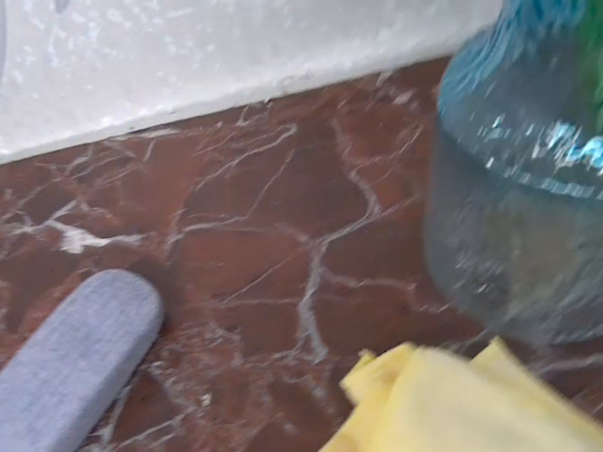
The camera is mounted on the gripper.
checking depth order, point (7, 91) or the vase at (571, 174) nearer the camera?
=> the vase at (571, 174)
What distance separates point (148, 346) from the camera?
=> 13 inches
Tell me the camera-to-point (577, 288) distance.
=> 11 inches
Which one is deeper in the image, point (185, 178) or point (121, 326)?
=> point (185, 178)
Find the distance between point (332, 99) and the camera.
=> 18 inches
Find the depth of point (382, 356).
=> 13 inches
